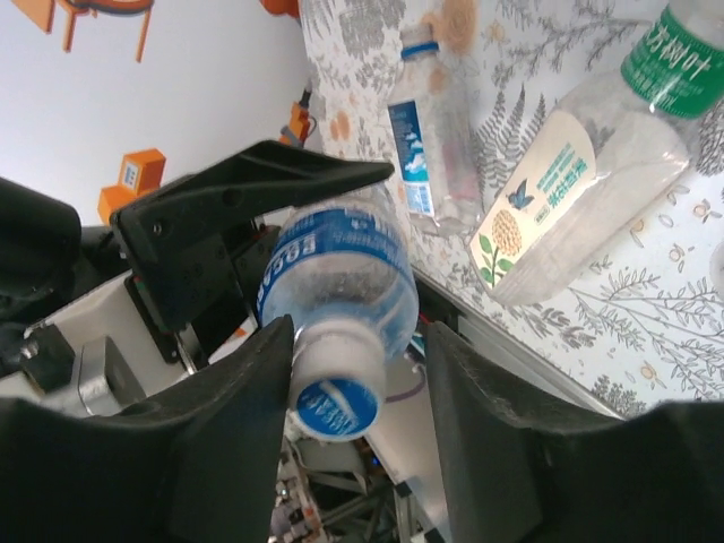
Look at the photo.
Assuming they are the same real size, which would fill more of this camera's frame, the pale label located at x=567, y=194 or the blue label located at x=408, y=145? the pale label
Which side of the pale label located at x=567, y=194 would I tap, right or left as seen in the image, to move it farther from the blue label located at x=408, y=145? left
Scanning the photo from the right edge inward, does the blue label located at x=408, y=145 show up earlier than the pale label located at x=567, y=194? no
If a background remover erased everything farther away than the nearer of the pale label located at x=567, y=194 and the blue label located at x=408, y=145, would the pale label located at x=567, y=194 survive? yes
